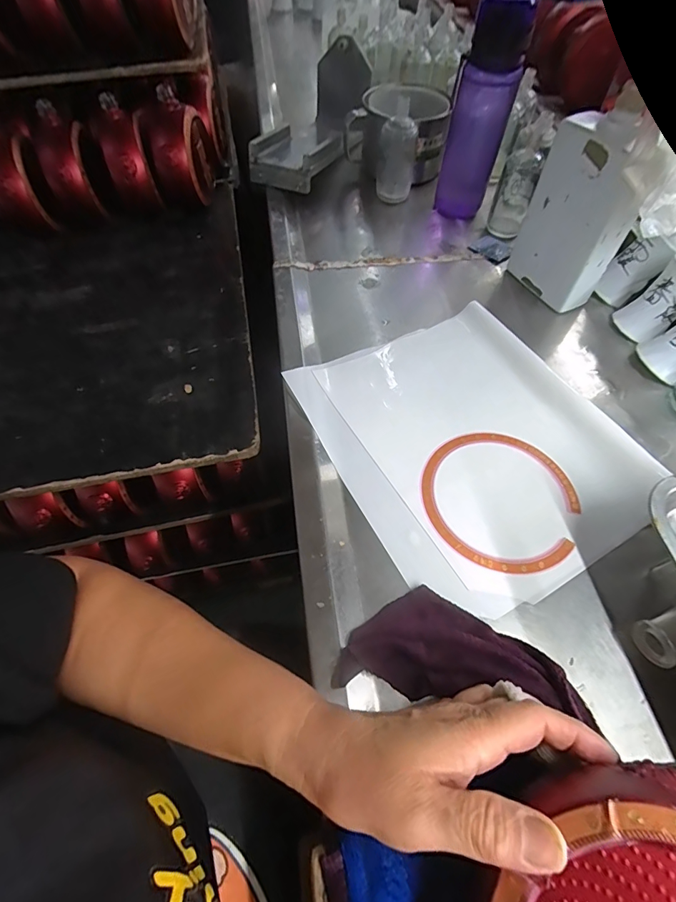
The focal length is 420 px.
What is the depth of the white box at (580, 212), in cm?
48.0
